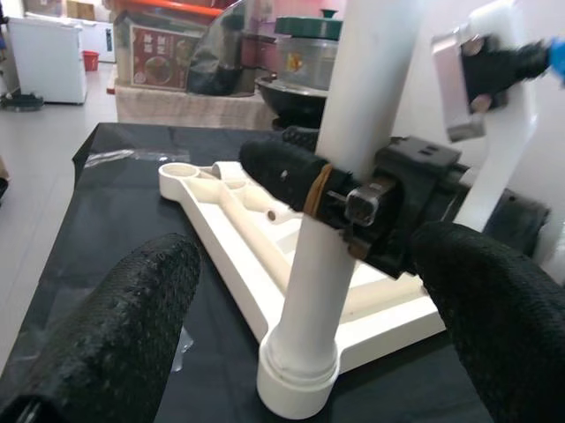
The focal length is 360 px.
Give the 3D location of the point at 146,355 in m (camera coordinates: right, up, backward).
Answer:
(-0.027, -0.028, -0.067)

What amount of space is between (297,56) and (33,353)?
2.842ft

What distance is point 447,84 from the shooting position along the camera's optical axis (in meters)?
0.146

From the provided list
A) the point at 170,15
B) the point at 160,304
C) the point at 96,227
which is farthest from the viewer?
the point at 170,15

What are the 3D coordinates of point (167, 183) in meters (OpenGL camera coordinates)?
(-0.156, 0.034, -0.466)

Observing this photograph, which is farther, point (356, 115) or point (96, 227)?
point (96, 227)

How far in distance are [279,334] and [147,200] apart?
32.3 centimetres

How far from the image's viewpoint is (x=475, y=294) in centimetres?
7.4

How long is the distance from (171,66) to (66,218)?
2.344 ft

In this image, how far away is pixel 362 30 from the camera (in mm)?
144

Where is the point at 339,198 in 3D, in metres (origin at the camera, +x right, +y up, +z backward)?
(0.022, 0.005, -0.152)

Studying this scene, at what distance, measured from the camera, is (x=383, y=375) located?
11.22 inches

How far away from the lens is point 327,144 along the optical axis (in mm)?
164

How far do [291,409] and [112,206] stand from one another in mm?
338

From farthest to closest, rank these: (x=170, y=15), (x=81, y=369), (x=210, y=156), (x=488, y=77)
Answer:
(x=170, y=15), (x=210, y=156), (x=488, y=77), (x=81, y=369)

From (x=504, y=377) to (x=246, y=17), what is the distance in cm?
111.7

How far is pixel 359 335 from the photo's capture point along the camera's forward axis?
0.911 ft

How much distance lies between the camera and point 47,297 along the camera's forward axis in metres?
0.298

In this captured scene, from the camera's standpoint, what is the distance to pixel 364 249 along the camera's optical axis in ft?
0.515

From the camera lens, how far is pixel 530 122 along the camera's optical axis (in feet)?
0.435

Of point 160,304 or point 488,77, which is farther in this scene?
point 488,77

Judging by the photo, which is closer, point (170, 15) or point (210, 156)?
point (210, 156)

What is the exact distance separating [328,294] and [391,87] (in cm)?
11.2
